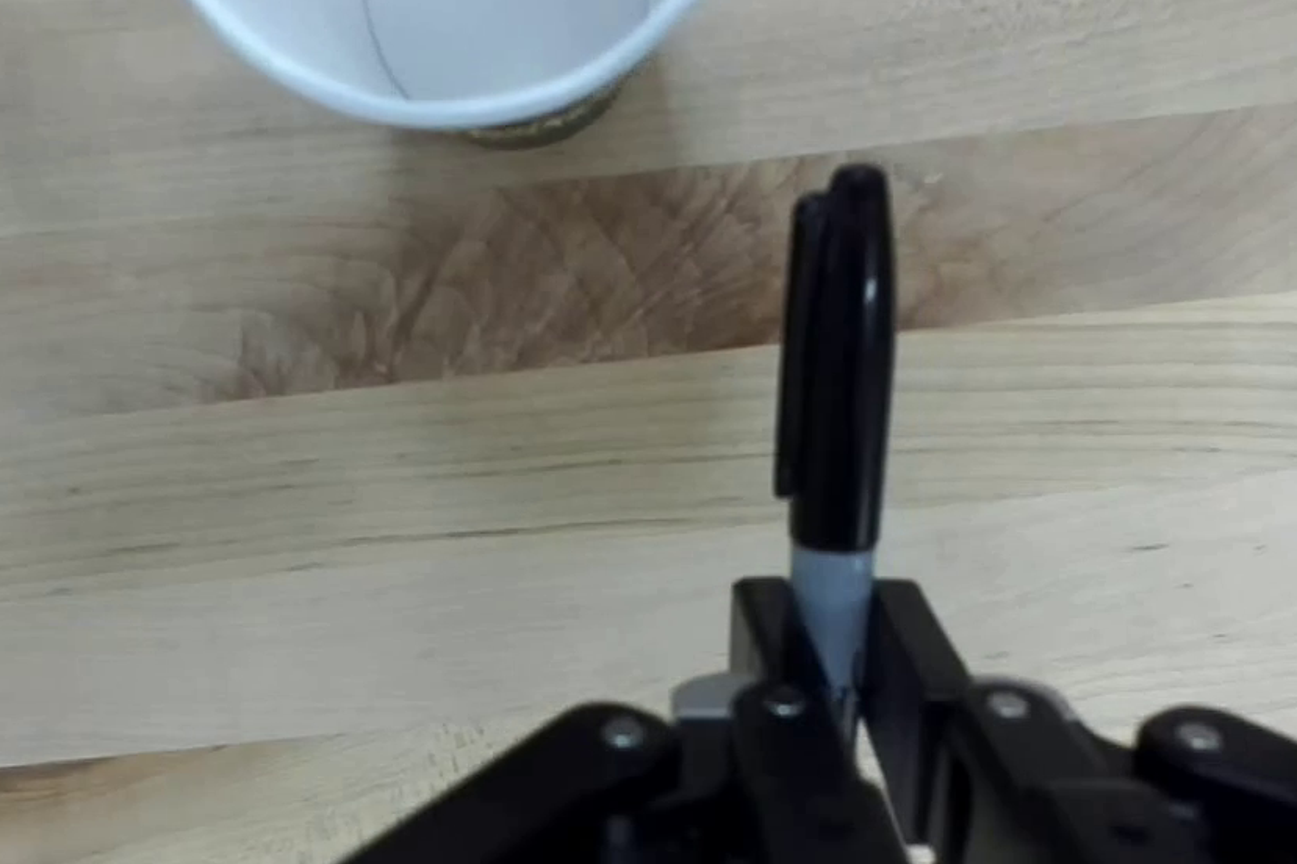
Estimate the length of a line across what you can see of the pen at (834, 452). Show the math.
Physical size ~ 1.5 cm
Edge pixels: (775, 449), (884, 456)
Size in the image = sqrt((884 - 775)**2 + (456 - 449)**2) = 109 px
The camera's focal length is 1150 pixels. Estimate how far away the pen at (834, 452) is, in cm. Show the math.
Depth = focal length * physical size / size in the image = 1150 * 1.5 / 109 = 15.8 cm
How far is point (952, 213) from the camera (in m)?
0.27
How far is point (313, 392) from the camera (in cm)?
27.3
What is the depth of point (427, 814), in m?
0.11
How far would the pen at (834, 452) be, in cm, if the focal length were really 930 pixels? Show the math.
Depth = focal length * physical size / size in the image = 930 * 1.5 / 109 = 12.8 cm
